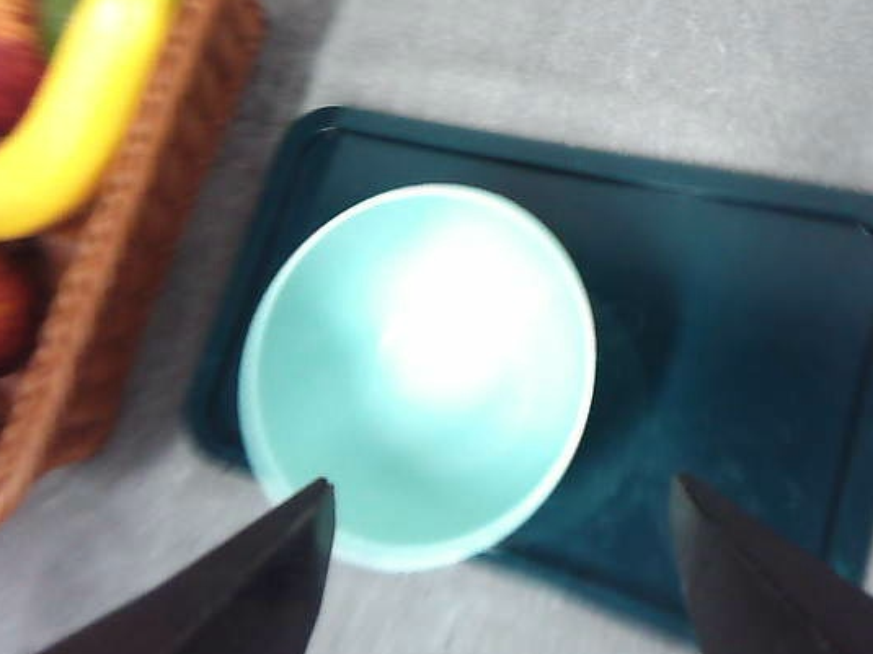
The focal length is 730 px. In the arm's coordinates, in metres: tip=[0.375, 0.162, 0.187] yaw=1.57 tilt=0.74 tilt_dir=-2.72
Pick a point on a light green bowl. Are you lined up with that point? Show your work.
Light green bowl: at (418, 362)
Going straight down, the gripper lands at: (648, 527)
Gap right in the image ≈ -0.087 m
Gap up in the image ≈ 0.063 m
Image right, in the arm's axes = (cos(yaw), sin(yaw)) = (cos(1.57), sin(1.57)) = (0.001, 1.000)
Image up, in the arm's axes = (-sin(yaw), cos(yaw)) = (-1.000, 0.001)
Move = gap right × image right + gap up × image up = -0.087 × (0.001, 1.000) + 0.063 × (-1.000, 0.001) = (-0.063, -0.087) m
Goal = tip + move = (0.375, 0.162) + (-0.063, -0.087) = (0.312, 0.075) m
Distance to move = √((-0.063)² + (-0.087)²) = 0.107 m
Lined up (within 0.02 m)? 0.107 ≥ 0.02, so no
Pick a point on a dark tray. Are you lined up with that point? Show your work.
Dark tray: at (759, 302)
Going straight down, the gripper lands at: (648, 527)
Gap right in the image ≈ 0.043 m
Gap up in the image ≈ 0.078 m
Image right, in the arm's axes = (cos(yaw), sin(yaw)) = (cos(1.57), sin(1.57)) = (0.001, 1.000)
Image up, in the arm's axes = (-sin(yaw), cos(yaw)) = (-1.000, 0.001)
Move = gap right × image right + gap up × image up = 0.043 × (0.001, 1.000) + 0.078 × (-1.000, 0.001) = (-0.078, 0.043) m
Goal = tip + move = (0.375, 0.162) + (-0.078, 0.043) = (0.297, 0.205) m
Distance to move = √((-0.078)² + 0.043²) = 0.089 m
Lined up (within 0.02 m)? 0.089 ≥ 0.02, so no
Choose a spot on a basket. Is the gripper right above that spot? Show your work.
Basket: at (46, 416)
Going straight down, the gripper lands at: (648, 527)
Gap right in the image ≈ -0.208 m
Gap up in the image ≈ 0.037 m
Image right, in the arm's axes = (cos(yaw), sin(yaw)) = (cos(1.57), sin(1.57)) = (0.001, 1.000)
Image up, in the arm's axes = (-sin(yaw), cos(yaw)) = (-1.000, 0.001)
Move = gap right × image right + gap up × image up = -0.208 × (0.001, 1.000) + 0.037 × (-1.000, 0.001) = (-0.037, -0.208) m
Goal = tip + move = (0.375, 0.162) + (-0.037, -0.208) = (0.338, -0.046) m
Distance to move = √((-0.037)² + (-0.208)²) = 0.211 m
Lined up (within 0.02 m)? 0.211 ≥ 0.02, so no
